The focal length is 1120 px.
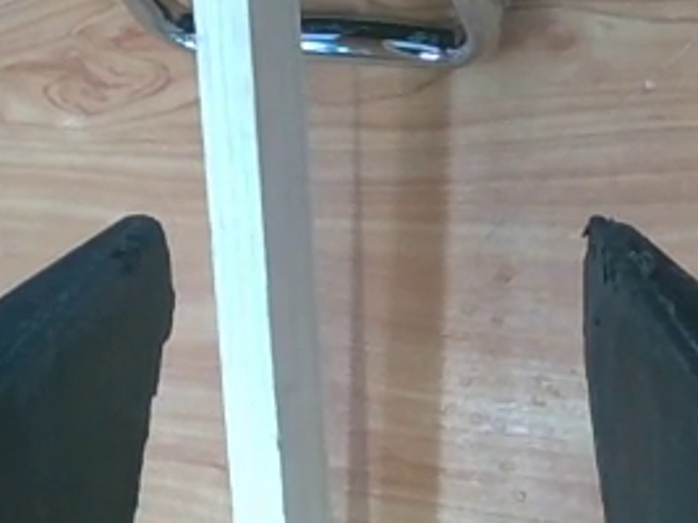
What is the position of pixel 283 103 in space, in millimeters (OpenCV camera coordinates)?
(-14, -35, 246)

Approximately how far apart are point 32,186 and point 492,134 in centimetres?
15.0

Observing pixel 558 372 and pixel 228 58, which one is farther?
pixel 558 372

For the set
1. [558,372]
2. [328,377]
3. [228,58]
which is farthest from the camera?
[328,377]

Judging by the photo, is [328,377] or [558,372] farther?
[328,377]

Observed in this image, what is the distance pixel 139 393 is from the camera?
13.8 cm

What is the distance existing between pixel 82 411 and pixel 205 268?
20.6 cm

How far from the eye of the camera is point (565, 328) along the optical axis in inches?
10.79

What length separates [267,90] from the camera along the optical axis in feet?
0.794

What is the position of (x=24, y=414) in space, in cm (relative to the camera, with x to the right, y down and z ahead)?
(-2.7, 1.3, 9.9)

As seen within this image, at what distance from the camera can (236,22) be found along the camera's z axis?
9.33 inches

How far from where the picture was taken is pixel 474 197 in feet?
0.920

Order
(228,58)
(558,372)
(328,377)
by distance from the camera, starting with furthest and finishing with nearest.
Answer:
(328,377), (558,372), (228,58)

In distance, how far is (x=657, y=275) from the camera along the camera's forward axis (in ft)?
0.390

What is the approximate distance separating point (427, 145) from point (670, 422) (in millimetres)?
198

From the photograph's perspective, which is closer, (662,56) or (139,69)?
(662,56)

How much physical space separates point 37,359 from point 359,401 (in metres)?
0.206

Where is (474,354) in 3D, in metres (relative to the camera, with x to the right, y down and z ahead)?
(0.032, 0.023, 0.286)

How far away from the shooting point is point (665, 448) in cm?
9.3

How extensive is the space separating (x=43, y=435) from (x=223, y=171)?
0.482ft

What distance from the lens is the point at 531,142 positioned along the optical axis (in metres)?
0.272

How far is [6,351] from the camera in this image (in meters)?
0.101

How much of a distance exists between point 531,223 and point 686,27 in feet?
0.197
